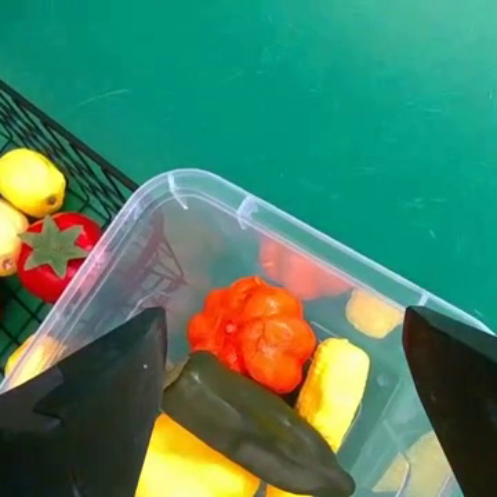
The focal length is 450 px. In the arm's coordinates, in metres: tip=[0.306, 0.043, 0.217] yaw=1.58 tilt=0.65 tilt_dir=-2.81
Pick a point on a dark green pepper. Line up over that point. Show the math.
Dark green pepper: at (243, 406)
Spot straight below the gripper: (336, 349)
Error right in the picture ≈ -0.042 m
Error up in the picture ≈ -0.029 m
Picture right, in the arm's axes = (cos(yaw), sin(yaw)) = (cos(1.58), sin(1.58)) = (-0.009, 1.000)
Picture up, in the arm's axes = (-sin(yaw), cos(yaw)) = (-1.000, -0.009)
Move = error right × picture right + error up × picture up = -0.042 × (-0.009, 1.000) + (-0.029) × (-1.000, -0.009) = (0.029, -0.042) m
New position = tip + move = (0.306, 0.043) + (0.029, -0.042) = (0.335, 0.001) m
Distance to move = √(0.029² + (-0.042)²) = 0.051 m
Lined up already (within 0.02 m)? 0.051 ≥ 0.02, so no
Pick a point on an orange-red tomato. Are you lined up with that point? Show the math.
Orange-red tomato: at (249, 332)
Spot straight below the gripper: (336, 349)
Error right in the picture ≈ -0.046 m
Error up in the picture ≈ 0.008 m
Picture right, in the arm's axes = (cos(yaw), sin(yaw)) = (cos(1.58), sin(1.58)) = (-0.009, 1.000)
Picture up, in the arm's axes = (-sin(yaw), cos(yaw)) = (-1.000, -0.009)
Move = error right × picture right + error up × picture up = -0.046 × (-0.009, 1.000) + 0.008 × (-1.000, -0.009) = (-0.008, -0.046) m
New position = tip + move = (0.306, 0.043) + (-0.008, -0.046) = (0.298, -0.003) m
Distance to move = √((-0.008)² + (-0.046)²) = 0.047 m
Lined up (within 0.02 m)? 0.047 ≥ 0.02, so no
